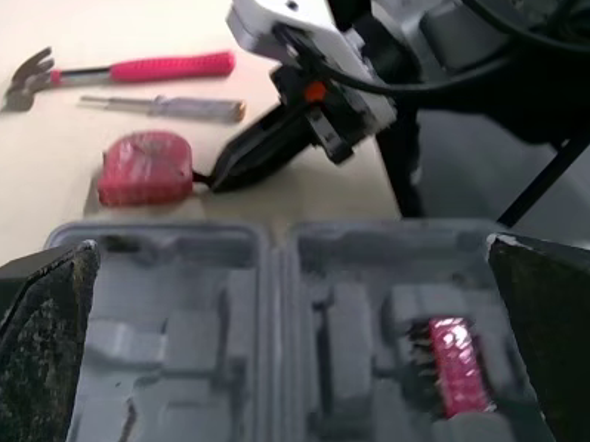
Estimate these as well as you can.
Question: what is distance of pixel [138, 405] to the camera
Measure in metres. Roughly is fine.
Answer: 0.24

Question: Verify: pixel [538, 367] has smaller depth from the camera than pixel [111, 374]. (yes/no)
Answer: Yes.

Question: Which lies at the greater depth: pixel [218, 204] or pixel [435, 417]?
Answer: pixel [218, 204]

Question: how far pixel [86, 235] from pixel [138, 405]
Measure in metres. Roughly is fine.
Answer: 0.10

